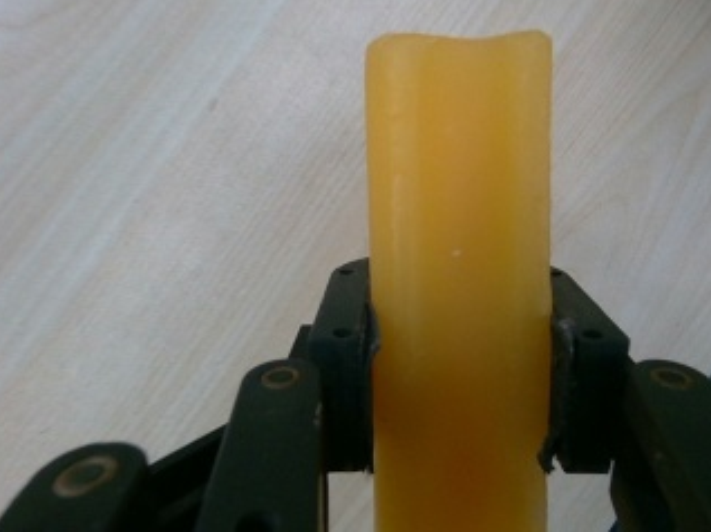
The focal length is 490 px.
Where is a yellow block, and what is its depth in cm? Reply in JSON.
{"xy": [457, 90], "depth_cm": 8.0}
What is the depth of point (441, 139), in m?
0.081
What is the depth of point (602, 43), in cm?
16.8
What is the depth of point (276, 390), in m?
0.068
